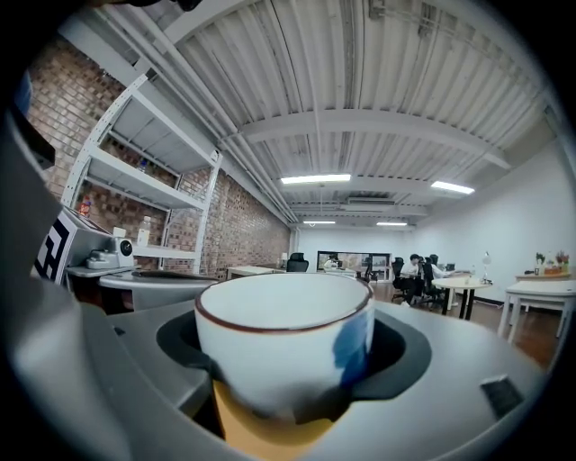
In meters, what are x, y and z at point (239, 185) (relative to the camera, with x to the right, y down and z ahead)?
(-0.914, -0.816, 2.393)

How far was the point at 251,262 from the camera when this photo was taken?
2.903 meters

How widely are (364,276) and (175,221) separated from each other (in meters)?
4.364

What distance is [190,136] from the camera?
128.1cm

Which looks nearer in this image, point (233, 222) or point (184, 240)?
point (184, 240)

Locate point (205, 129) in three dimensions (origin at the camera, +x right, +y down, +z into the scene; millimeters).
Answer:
(-1174, -1420, 1476)

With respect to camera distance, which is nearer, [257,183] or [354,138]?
[354,138]

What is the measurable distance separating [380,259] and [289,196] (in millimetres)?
4057

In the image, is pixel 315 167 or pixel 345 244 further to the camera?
pixel 345 244

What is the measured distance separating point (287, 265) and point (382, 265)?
13.248ft

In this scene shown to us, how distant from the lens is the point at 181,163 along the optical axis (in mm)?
1012

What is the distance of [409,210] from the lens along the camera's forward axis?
343.1 cm

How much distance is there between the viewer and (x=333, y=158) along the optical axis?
2.292 metres

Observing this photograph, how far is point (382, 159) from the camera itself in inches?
80.78

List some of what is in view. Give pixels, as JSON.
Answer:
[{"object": "cup", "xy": [283, 338]}]

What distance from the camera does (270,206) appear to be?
377.4 cm

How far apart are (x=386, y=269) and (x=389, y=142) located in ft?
14.662

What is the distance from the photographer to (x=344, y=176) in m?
1.907
